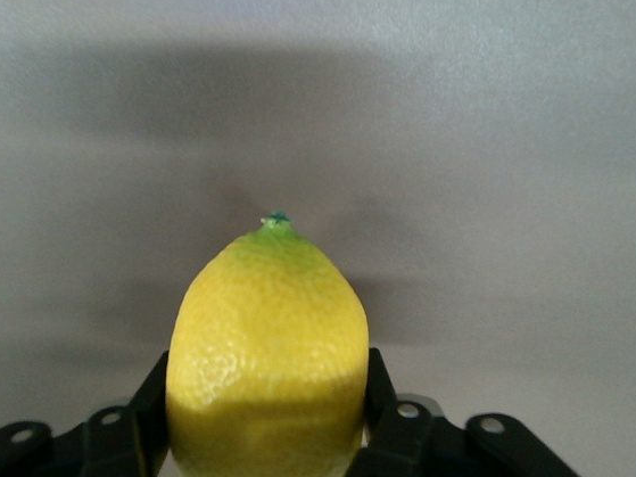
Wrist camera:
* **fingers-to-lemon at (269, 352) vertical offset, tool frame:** Up 29 millimeters
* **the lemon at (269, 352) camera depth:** 110 millimeters
